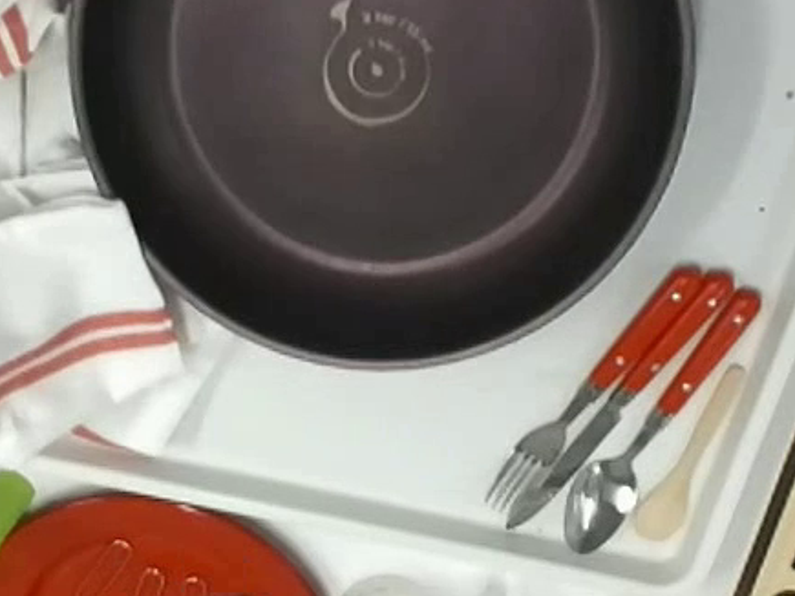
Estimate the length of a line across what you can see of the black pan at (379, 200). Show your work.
Real span ≈ 31.2 cm
Opposite edges: (74, 99), (686, 99)
Span in pixels = 686 - 74 = 612 px
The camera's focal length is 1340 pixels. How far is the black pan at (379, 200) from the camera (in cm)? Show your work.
Depth = focal length · real span / span in pixels = 1340 · 31.2 / 612 = 68.3 cm
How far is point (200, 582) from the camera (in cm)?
90.9
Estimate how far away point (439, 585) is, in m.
0.890
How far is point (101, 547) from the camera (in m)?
0.894
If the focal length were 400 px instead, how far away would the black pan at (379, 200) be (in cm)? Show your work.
Depth = focal length · real span / span in pixels = 400 · 31.2 / 612 = 20.4 cm
